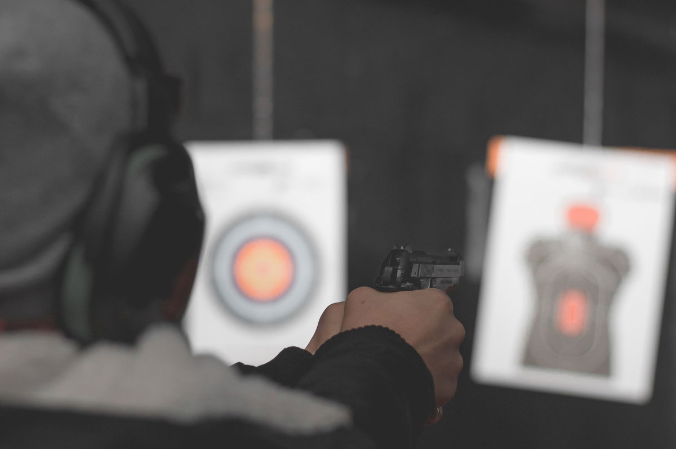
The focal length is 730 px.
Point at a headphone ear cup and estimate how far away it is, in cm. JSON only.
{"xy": [137, 249], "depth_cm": 38.5}
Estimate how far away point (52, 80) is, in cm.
37.4
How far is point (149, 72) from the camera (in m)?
0.407
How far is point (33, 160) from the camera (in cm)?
36.5
